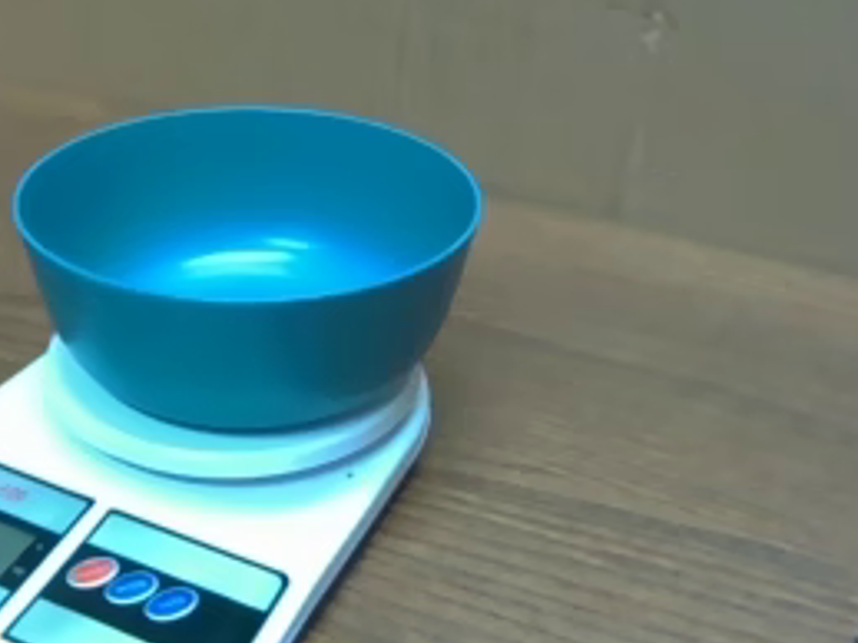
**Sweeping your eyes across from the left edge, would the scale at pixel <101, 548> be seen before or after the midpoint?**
before

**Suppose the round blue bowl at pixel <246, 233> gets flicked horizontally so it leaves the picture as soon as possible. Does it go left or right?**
left

